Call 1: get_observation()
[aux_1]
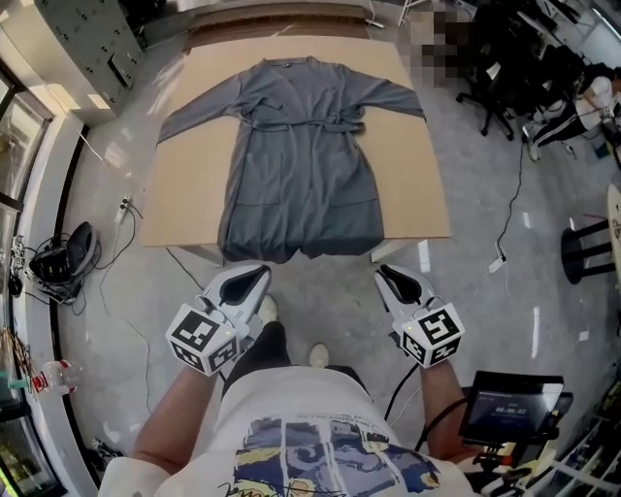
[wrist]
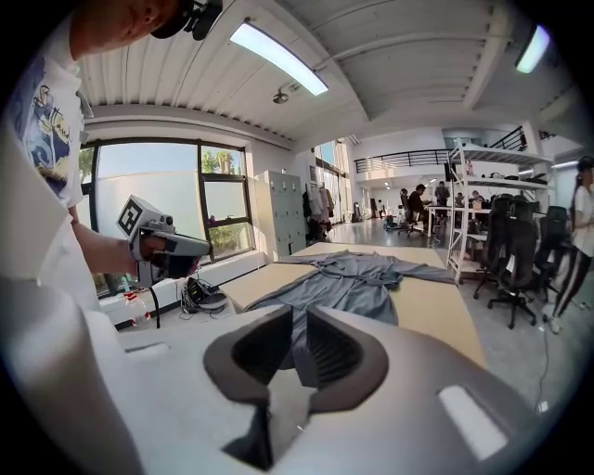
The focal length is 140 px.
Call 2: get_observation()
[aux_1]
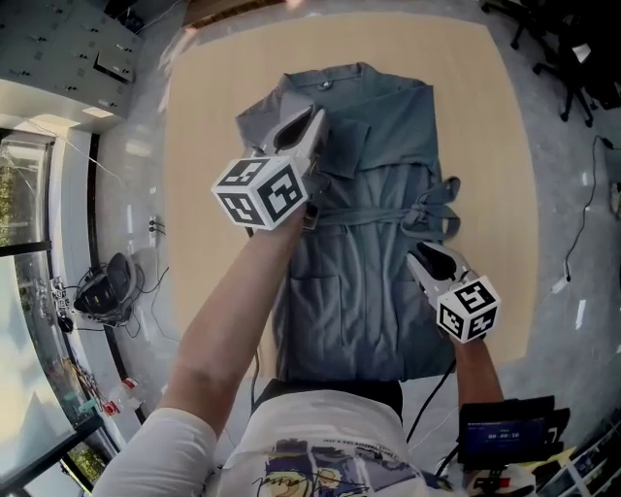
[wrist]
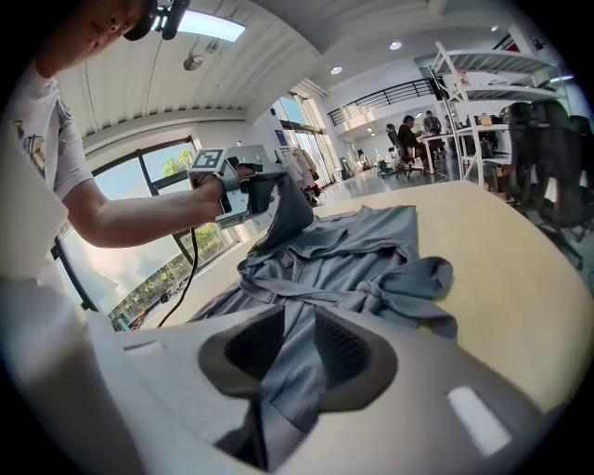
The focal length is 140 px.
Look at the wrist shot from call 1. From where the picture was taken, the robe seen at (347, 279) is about 60 cm away.
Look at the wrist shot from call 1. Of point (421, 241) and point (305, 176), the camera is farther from point (305, 176).
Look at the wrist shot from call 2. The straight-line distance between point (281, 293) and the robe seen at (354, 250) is 15 cm.
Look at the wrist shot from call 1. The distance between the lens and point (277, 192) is 243 cm.
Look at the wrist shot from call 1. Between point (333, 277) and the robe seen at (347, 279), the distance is 7 cm.
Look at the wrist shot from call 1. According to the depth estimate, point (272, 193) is 233 cm from the camera.
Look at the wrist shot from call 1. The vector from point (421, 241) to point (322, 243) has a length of 269 cm.
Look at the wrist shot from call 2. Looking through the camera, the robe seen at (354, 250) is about 25 cm away.
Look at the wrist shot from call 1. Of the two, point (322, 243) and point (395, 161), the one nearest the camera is point (322, 243).
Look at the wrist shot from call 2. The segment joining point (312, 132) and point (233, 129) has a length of 389 cm.
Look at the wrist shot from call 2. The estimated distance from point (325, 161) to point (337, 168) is 60 cm.
